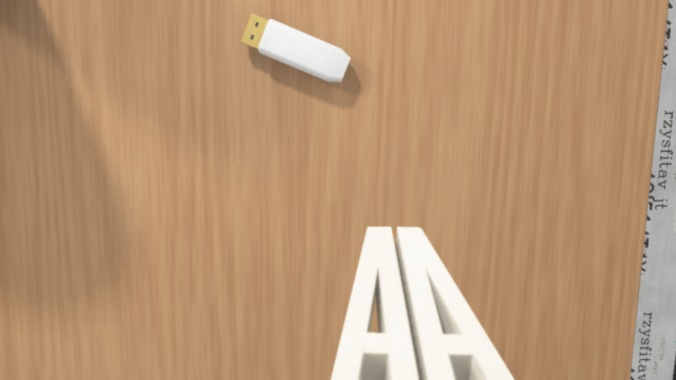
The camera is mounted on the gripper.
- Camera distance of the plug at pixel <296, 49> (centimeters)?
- 22.0cm, roughly.
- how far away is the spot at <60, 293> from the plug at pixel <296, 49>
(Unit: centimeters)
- Looks like 17.2cm.
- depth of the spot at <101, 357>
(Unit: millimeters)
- The depth is 247mm.
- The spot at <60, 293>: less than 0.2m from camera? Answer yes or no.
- No
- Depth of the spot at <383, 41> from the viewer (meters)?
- Its depth is about 0.230m.
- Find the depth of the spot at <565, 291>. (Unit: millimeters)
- 249mm or so.
